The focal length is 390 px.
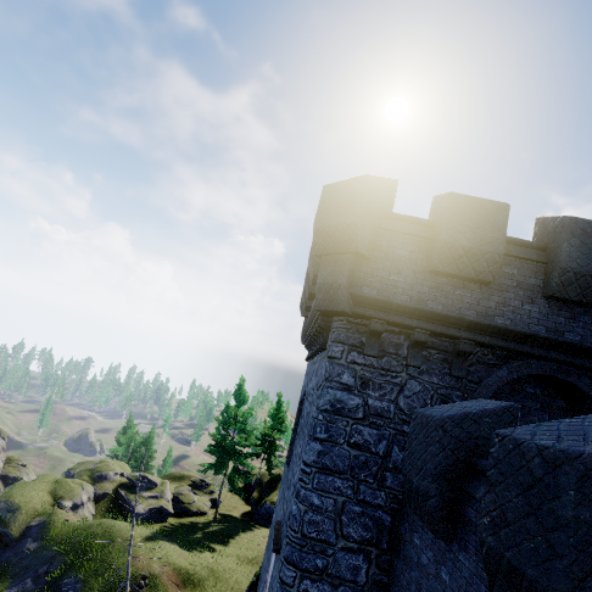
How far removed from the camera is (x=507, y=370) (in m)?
9.18

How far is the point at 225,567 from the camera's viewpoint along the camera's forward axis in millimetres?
23667

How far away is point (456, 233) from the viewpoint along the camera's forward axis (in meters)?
8.83

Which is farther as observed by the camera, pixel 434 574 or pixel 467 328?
pixel 467 328

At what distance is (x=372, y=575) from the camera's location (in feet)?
27.2

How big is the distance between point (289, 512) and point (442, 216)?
311 inches

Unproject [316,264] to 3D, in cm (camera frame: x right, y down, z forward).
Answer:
(55, -89, 1153)

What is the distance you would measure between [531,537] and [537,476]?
0.54m

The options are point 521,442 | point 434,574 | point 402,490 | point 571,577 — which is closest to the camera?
point 571,577

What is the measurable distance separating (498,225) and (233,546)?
94.2 ft

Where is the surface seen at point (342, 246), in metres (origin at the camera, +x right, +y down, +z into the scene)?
(1.05, -1.12, 9.12)

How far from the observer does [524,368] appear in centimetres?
920

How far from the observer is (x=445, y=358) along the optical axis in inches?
365

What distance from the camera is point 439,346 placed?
9.32 m

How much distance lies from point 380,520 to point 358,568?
1.07 metres

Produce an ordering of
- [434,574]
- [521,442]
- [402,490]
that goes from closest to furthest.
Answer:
[521,442] → [434,574] → [402,490]

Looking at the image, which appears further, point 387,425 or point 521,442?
point 387,425

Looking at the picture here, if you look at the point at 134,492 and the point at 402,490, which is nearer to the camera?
the point at 402,490

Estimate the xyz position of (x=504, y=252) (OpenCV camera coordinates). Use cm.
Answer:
(470, -96, 923)

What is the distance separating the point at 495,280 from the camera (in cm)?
918

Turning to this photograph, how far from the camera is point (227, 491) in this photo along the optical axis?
44.4 metres

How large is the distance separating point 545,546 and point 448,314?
5826 mm

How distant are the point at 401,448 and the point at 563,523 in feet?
18.5
